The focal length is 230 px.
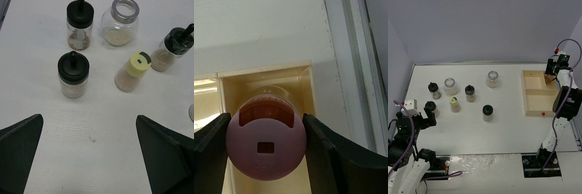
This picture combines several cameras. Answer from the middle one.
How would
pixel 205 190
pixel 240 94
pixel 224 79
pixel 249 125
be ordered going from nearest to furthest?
pixel 205 190 → pixel 249 125 → pixel 224 79 → pixel 240 94

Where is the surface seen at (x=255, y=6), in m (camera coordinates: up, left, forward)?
(0.102, 0.040, 0.244)

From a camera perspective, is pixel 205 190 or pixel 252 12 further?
pixel 252 12

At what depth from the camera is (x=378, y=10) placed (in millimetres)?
277

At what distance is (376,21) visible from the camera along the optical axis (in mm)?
287

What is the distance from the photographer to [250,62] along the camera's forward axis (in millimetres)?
244

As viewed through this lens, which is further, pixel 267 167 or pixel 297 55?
pixel 297 55

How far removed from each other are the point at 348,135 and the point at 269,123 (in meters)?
0.160

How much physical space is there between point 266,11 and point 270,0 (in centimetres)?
1.3

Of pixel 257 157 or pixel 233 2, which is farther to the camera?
pixel 233 2

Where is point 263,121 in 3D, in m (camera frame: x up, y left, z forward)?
(-0.013, 0.015, 0.118)

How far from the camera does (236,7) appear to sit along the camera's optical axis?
243mm

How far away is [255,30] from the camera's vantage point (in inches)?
9.62

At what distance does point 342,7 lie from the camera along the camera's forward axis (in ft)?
0.890

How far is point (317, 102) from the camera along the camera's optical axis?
0.823 feet

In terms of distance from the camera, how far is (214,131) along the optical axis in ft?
0.353

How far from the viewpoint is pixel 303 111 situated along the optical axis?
0.242 m

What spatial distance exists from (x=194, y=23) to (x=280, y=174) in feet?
0.656

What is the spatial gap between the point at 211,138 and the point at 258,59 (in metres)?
0.156

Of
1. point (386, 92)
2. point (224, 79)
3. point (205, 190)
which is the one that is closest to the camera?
point (205, 190)

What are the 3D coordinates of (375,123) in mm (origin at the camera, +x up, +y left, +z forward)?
(-31, -100, 280)

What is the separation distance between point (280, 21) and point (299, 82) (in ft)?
0.234

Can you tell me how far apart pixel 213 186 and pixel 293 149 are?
0.044 meters
